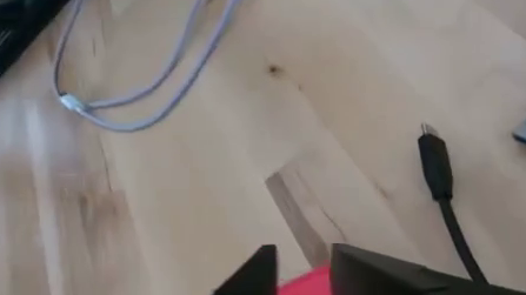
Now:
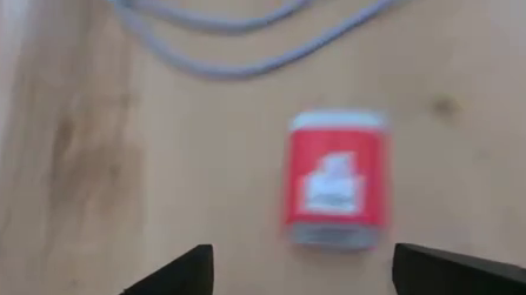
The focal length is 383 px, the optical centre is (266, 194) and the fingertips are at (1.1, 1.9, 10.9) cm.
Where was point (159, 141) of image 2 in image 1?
[131, 180]
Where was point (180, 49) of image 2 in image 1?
[125, 120]
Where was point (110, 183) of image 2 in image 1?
[113, 218]
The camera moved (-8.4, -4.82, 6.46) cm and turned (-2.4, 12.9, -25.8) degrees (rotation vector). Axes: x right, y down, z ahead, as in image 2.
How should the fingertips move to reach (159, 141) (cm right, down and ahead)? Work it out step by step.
Same point in image 1: (131, 180)
Lens distortion: small
Without the rotation = (131, 180) rotated by (2.4, -12.9, 25.8) degrees = (52, 77)
Shift in x = 52 - 159 = -107 px
Pixels from centre = 52 - 266 = -214 px
Depth = (focal length · move right - pixels from centre · move ahead) / shift = (383 · (-8.4) - (-214) · 6.46) / (-107) = (-3217.2 - (-1382.44)) / (-107) = -1834.76 / (-107) = 17.1 cm
Right of the camera = (x - centre x) · depth / focal length = (159 - 266) · 17.1 / 383 = -4.8 cm
Down from the camera = (y - centre y) · depth / focal length = (141 - 194) · 17.1 / 383 = -2.4 cm
Offset = (right, down, depth) - fingertips = (-4.8, -2.4, 17.1) - (1.1, 1.9, 10.9) = (-5.9, -4.3, 6.2) cm
Would the fingertips close on that exact spot? no
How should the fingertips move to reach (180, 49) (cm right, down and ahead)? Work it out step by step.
Same point in image 1: (125, 120)
Lens distortion: small
Without the rotation = (125, 120) rotated by (2.4, -12.9, 25.8) degrees = (75, 14)
Shift in x = 75 - 180 = -105 px
Pixels from centre = 75 - 266 = -191 px
Depth = (focal length · move right - pixels from centre · move ahead) / shift = (383 · (-8.4) - (-191) · 6.46) / (-105) = (-3217.2 - (-1233.86)) / (-105) = -1983.34 / (-105) = 18.9 cm
Right of the camera = (x - centre x) · depth / focal length = (180 - 266) · 18.9 / 383 = -4.2 cm
Down from the camera = (y - centre y) · depth / focal length = (49 - 194) · 18.9 / 383 = -7.2 cm
Offset = (right, down, depth) - fingertips = (-4.2, -7.2, 18.9) - (1.1, 1.9, 10.9) = (-5.3, -9.1, 8.0) cm
Would the fingertips close on that exact spot? no
